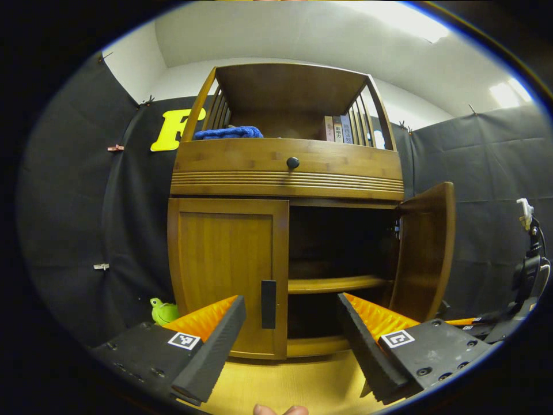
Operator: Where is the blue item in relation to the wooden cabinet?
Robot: The blue item is on the open top shelf of the cabinet, at the left.
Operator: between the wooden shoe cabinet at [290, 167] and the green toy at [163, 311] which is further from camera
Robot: the green toy
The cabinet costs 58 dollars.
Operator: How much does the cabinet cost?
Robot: 58 dollars
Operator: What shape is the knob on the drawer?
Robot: Round
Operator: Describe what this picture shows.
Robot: A two-fingered gripper faces a brown wooden cabinet with one lower door open, in a space lined with dark curtains.
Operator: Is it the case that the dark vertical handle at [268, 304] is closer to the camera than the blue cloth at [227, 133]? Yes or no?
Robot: yes
